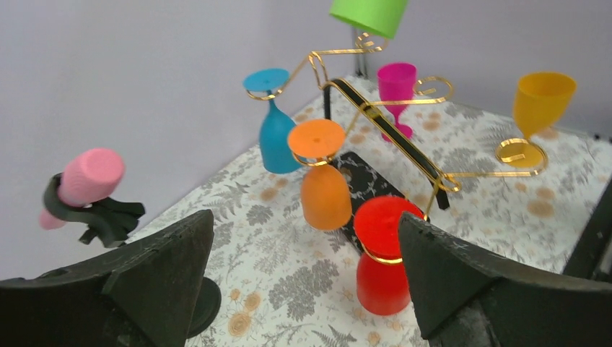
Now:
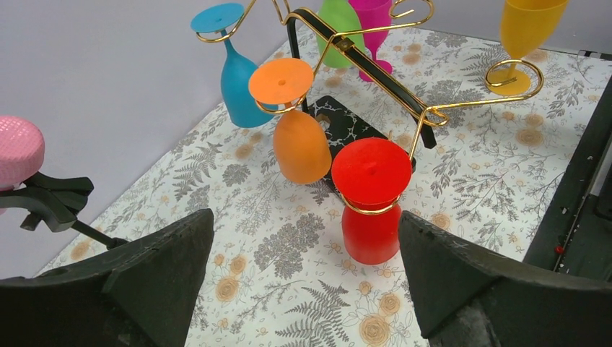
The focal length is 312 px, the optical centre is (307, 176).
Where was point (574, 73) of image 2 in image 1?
[584, 153]
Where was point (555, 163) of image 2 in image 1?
[565, 236]
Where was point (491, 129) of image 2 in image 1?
[503, 198]
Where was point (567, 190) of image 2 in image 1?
[577, 264]
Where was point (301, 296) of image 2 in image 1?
[310, 339]
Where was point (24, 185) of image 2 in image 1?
[91, 204]
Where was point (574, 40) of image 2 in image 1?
[583, 123]
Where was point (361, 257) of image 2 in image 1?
[372, 307]
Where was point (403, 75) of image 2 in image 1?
[422, 140]
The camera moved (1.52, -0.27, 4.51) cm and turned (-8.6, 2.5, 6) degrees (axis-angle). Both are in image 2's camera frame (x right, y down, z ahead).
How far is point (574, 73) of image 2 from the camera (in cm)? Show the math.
In image 1: (584, 153)
Lens distortion: small
With the camera's turn undone = (584, 153) rotated by (8.6, -2.5, -6) degrees = (562, 79)
Disparity in x = 562 - 574 = -12 px
Pixels from centre = 562 - 307 = 255 px
Depth = (focal length * move right - pixels from centre * move ahead) / disparity = (312 * 1.52 - 255 * 4.51) / (-12) = (474.24 - 1150.05) / (-12) = -675.81 / (-12) = 56.3 cm
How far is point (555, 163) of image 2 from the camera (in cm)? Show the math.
In image 1: (565, 236)
Lens distortion: small
With the camera's turn undone = (565, 236) rotated by (8.6, -2.5, -6) degrees = (543, 162)
Disparity in x = 543 - 555 = -12 px
Pixels from centre = 543 - 307 = 236 px
Depth = (focal length * move right - pixels from centre * move ahead) / disparity = (312 * 1.52 - 236 * 4.51) / (-12) = (474.24 - 1064.36) / (-12) = -590.12 / (-12) = 49.2 cm
